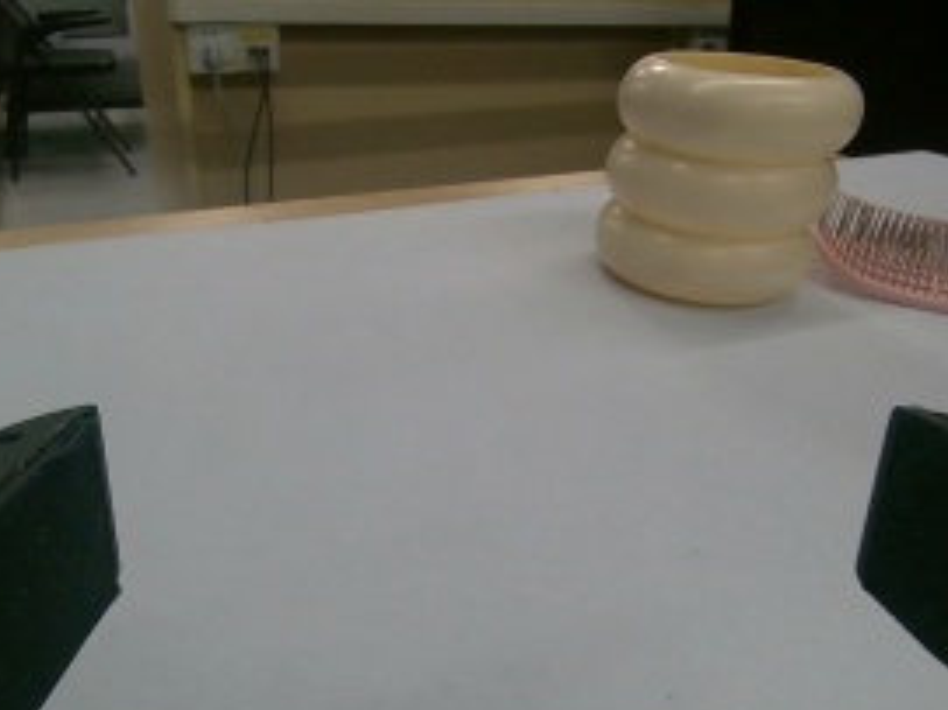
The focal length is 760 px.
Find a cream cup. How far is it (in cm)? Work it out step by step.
Position in the image: (701, 197)
Edges: (608, 177), (827, 204)
Span in pixels = √((827 - 608)² + (204 - 177)²) = 221 px
Actual span ≈ 9.6 cm
Depth = focal length · actual span / span in pixels = 760 · 9.6 / 221 = 33.0 cm
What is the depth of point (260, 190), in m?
1.595
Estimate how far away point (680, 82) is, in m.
0.317
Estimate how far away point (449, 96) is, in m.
1.655
